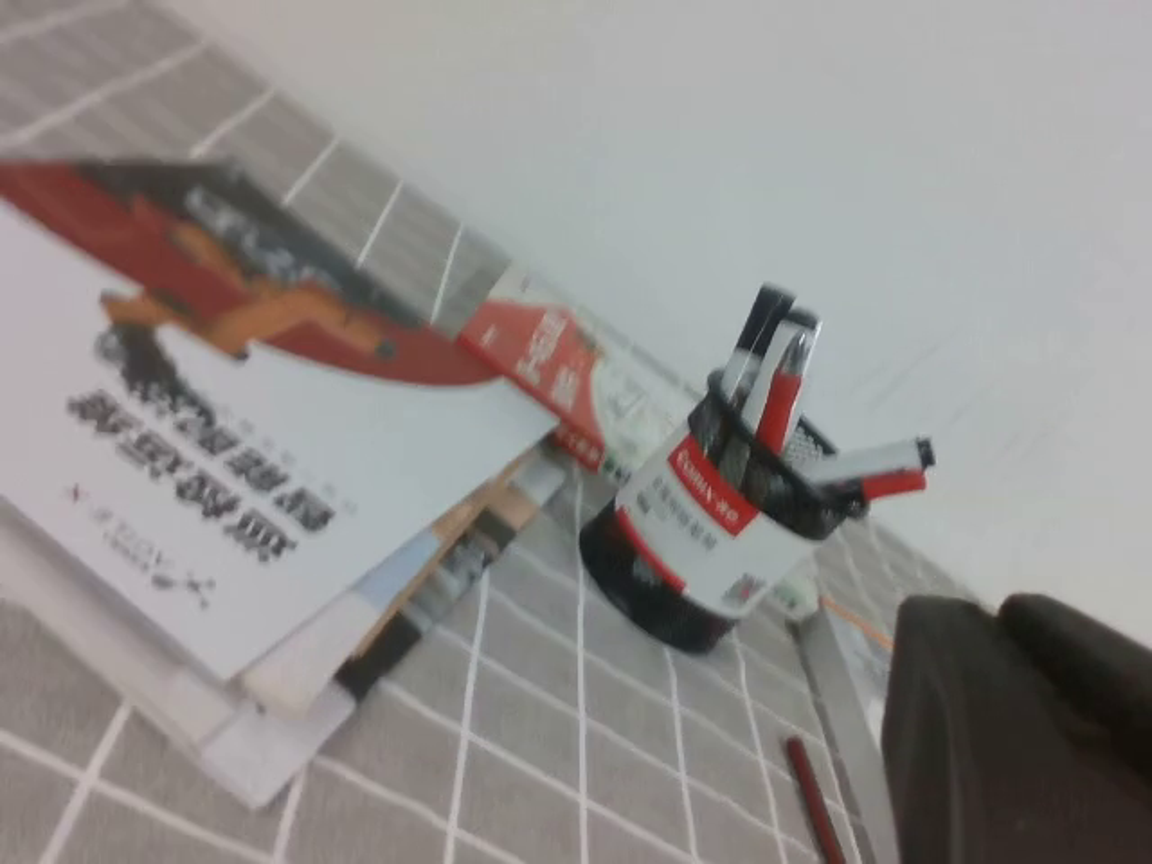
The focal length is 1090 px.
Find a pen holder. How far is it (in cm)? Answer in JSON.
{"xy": [693, 540], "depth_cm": 43.8}
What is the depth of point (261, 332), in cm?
41.5
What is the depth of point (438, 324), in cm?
57.2
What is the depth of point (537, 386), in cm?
54.3
